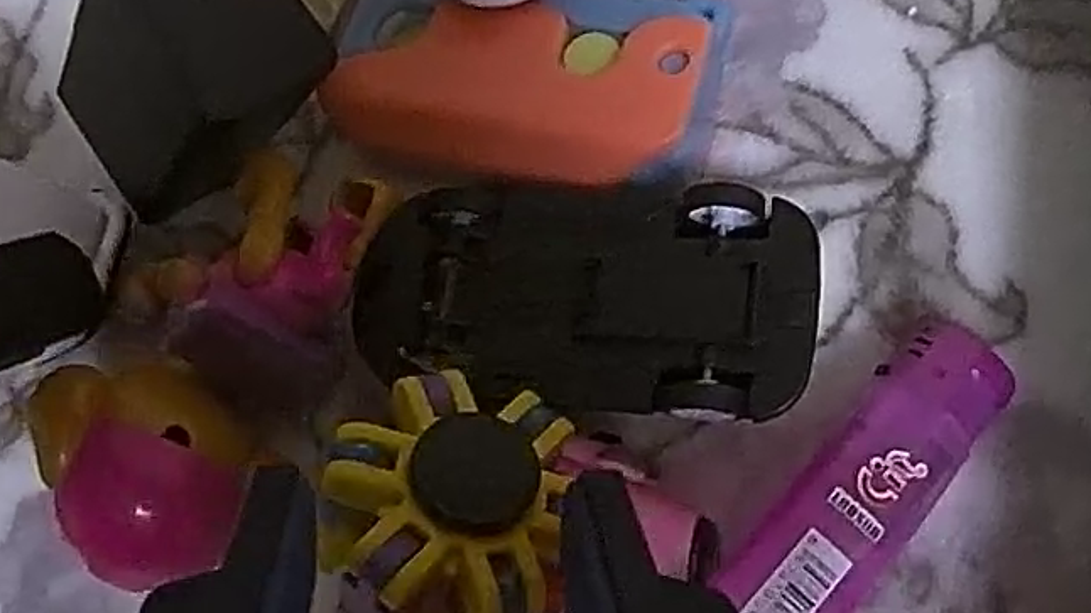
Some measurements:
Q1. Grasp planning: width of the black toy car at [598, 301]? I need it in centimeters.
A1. 3.5 centimeters

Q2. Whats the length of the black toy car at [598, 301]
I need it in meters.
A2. 0.075 meters

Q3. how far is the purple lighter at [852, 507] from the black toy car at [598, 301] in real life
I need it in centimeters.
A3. 4.9 centimeters

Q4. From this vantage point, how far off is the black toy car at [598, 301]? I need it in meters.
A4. 0.153 meters

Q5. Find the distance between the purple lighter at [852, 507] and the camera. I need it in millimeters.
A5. 135 millimeters

